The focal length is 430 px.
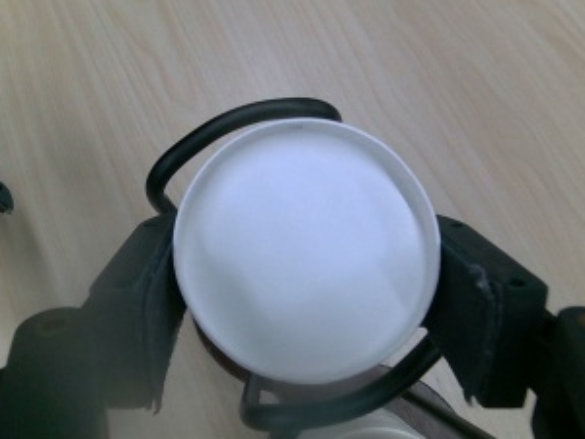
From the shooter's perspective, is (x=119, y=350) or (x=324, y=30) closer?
(x=119, y=350)

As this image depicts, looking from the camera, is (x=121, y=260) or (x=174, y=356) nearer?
(x=121, y=260)

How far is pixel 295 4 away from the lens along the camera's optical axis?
289 mm

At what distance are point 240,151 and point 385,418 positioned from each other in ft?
0.55

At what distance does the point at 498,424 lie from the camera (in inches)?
9.16

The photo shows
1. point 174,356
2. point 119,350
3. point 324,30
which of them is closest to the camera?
point 119,350

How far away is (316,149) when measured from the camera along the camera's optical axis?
0.08m

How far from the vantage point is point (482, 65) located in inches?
11.05

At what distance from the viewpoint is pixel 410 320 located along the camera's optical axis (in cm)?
8.1

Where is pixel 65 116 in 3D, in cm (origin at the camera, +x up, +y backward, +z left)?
(6.8, -26.6, 14.9)

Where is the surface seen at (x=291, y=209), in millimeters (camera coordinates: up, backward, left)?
(2, -82, 0)

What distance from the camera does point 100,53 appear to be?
27.7cm

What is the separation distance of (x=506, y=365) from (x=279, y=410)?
60 millimetres

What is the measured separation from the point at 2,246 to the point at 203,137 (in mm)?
195

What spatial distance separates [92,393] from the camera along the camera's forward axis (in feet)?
0.17

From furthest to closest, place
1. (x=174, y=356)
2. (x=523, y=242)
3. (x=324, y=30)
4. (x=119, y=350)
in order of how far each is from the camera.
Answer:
(x=324, y=30)
(x=523, y=242)
(x=174, y=356)
(x=119, y=350)

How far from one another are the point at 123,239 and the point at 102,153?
0.06 meters

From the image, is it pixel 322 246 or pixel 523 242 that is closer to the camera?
pixel 322 246

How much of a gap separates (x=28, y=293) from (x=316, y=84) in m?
0.22

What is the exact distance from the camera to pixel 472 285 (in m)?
0.08

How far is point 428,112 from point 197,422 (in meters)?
0.23

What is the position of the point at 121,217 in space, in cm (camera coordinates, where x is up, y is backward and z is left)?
(0.1, -25.1, 10.4)

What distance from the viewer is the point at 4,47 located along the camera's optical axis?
277 millimetres
